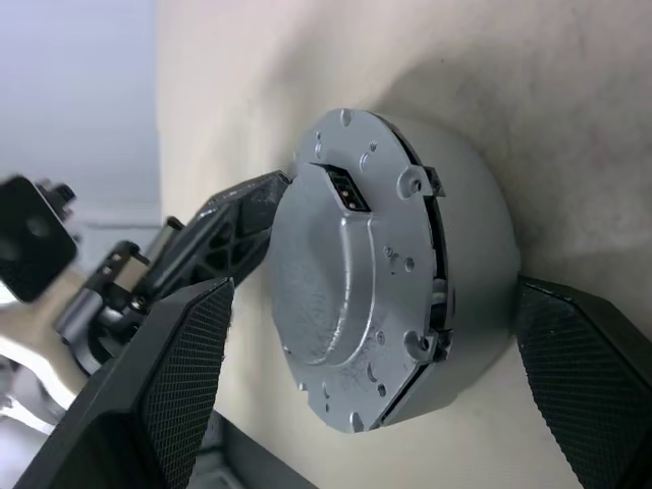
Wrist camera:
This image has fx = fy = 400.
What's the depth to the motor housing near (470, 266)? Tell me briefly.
8.2 centimetres from the camera.
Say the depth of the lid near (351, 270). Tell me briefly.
Around 9.3 centimetres.
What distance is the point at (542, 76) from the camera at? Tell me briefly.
Approximately 9.1 centimetres.
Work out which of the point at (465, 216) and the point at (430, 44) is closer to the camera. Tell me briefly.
The point at (465, 216) sits closer.
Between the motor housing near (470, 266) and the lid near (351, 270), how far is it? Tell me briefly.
Around 2.6 centimetres.
